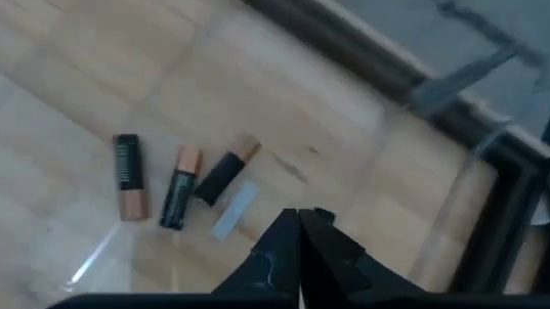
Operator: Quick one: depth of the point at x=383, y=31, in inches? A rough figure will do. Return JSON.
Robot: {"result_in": 9}
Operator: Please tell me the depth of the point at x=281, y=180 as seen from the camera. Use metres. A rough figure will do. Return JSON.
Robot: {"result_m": 0.21}
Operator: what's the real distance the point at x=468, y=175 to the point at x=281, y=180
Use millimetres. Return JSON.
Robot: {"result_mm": 131}
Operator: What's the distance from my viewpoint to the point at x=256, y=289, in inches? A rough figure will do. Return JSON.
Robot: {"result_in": 2}
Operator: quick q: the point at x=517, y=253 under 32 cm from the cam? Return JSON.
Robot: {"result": true}
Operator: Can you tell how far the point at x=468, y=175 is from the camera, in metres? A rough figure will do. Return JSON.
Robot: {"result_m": 0.23}
